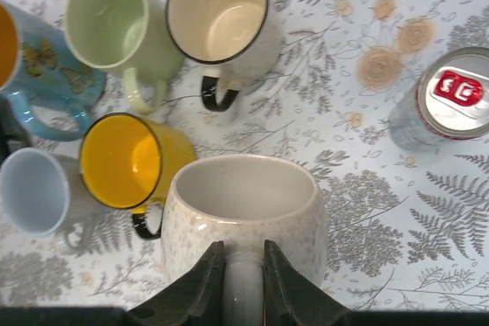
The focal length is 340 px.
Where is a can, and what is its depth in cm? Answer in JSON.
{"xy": [465, 95], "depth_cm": 19.3}
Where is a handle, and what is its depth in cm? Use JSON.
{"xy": [242, 292], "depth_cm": 11.6}
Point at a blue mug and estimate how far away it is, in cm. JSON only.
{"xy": [21, 60], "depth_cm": 29.4}
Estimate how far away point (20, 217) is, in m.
0.341
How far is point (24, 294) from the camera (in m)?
0.465
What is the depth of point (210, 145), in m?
0.376
